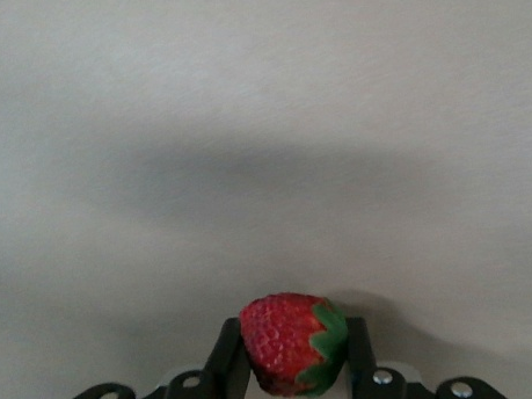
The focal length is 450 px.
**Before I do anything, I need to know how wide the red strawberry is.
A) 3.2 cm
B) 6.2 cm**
A)

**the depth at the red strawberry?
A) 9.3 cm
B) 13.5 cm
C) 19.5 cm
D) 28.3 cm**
B)

